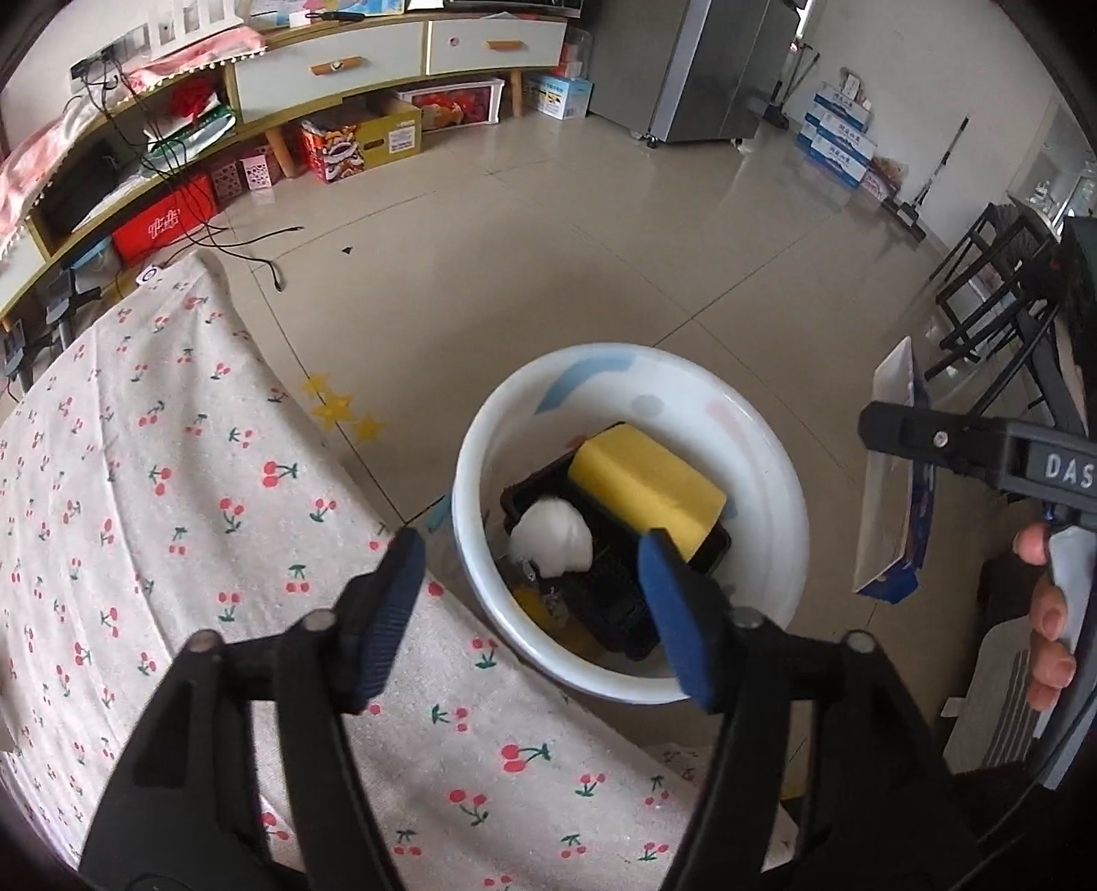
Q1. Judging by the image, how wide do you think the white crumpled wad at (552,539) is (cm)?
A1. 4.2 cm

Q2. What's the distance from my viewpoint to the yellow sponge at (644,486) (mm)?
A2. 221 mm

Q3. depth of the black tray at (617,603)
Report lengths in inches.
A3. 8.2 in

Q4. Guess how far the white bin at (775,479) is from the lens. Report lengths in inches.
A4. 8.5 in

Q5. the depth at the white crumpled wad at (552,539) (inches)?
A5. 7.7 in

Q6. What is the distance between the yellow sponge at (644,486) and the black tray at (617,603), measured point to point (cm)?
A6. 6.5 cm

